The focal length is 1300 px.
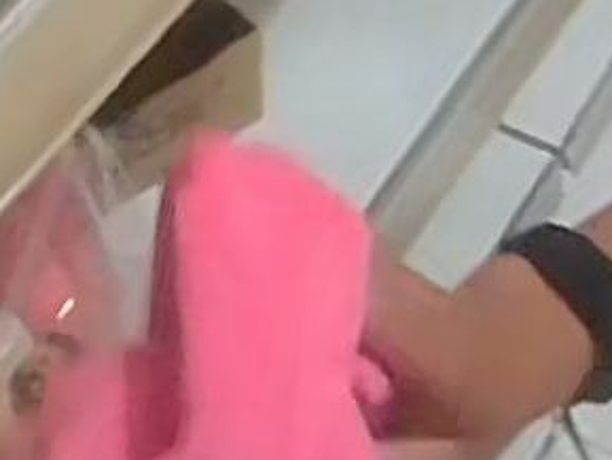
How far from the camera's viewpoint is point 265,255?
315 mm

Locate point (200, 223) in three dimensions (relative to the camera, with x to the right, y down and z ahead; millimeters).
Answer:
(-25, -1, 301)

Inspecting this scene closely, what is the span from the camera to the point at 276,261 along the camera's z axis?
1.045ft

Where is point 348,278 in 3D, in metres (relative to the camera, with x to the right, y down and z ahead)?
(0.011, 0.013, 0.337)

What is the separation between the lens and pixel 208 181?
313mm

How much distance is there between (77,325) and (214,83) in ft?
0.705

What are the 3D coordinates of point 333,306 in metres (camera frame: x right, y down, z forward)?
(0.007, 0.019, 0.329)

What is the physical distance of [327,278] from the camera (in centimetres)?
33.1

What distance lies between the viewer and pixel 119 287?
57.0cm

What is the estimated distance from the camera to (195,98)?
73.0cm

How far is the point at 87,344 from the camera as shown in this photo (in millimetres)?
567

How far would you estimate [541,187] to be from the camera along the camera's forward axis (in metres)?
1.281

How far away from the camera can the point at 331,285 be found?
332 millimetres
